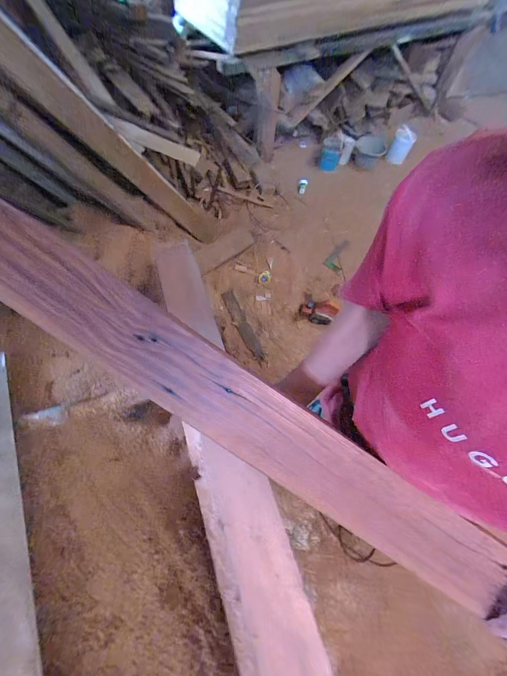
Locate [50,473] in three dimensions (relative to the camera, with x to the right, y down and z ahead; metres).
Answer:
(-0.724, 0.477, 0.958)

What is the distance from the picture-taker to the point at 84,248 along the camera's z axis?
131.8cm

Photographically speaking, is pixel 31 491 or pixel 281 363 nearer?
pixel 31 491

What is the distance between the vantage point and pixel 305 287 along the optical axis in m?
1.945

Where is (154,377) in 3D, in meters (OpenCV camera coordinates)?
(-0.137, 0.053, 0.371)

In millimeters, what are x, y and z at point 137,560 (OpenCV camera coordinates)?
(-374, 708, 889)

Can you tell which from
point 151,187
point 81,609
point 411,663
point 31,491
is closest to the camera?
point 81,609

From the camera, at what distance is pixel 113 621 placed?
2.591 ft

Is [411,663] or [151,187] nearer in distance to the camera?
[411,663]

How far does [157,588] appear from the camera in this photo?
2.791ft

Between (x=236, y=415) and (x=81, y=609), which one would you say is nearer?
(x=236, y=415)

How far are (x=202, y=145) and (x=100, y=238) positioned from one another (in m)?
1.204

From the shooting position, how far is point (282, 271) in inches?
78.25

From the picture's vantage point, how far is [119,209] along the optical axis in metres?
1.463

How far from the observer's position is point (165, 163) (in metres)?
1.667

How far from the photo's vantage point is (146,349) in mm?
372

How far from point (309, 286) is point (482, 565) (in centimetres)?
165.0

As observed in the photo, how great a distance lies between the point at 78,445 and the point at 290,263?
5.594 feet

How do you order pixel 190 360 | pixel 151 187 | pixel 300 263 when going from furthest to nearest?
pixel 300 263 → pixel 151 187 → pixel 190 360

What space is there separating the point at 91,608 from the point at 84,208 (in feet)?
5.030

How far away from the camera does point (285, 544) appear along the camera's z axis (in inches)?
24.58

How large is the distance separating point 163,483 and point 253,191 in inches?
88.24

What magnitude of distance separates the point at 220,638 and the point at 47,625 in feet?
1.570
